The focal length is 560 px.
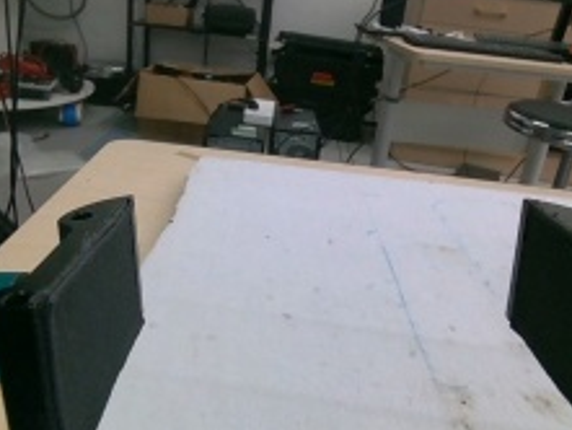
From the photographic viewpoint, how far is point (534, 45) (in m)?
1.88

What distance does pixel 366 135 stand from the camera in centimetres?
283.4

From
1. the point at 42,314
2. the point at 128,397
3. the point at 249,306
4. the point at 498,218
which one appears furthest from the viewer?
the point at 498,218

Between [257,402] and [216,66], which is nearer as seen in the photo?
[257,402]

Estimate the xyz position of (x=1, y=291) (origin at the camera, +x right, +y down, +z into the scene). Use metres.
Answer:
(-0.039, 0.010, 0.075)

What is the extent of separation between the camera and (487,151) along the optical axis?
2.65 meters

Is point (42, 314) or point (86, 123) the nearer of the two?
point (42, 314)

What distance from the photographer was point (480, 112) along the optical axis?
8.459ft

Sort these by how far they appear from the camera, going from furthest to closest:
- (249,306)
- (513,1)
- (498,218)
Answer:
(513,1) → (498,218) → (249,306)

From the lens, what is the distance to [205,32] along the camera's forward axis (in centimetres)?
316.9

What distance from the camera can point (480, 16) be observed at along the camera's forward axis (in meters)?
2.25

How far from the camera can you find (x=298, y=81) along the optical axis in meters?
2.83

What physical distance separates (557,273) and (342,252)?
24.9 centimetres

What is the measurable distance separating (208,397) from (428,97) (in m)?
2.45

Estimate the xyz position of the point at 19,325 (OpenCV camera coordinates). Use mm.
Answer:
(-34, 14, 71)

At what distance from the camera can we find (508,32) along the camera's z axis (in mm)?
2260

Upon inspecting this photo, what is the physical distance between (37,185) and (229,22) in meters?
1.54

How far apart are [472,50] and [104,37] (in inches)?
91.01

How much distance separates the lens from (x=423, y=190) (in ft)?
1.60

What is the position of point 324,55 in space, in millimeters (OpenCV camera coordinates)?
(188, -779, 2735)

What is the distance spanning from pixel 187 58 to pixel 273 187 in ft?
10.00

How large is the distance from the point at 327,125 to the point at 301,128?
1.00 meters

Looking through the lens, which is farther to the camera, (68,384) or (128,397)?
(128,397)
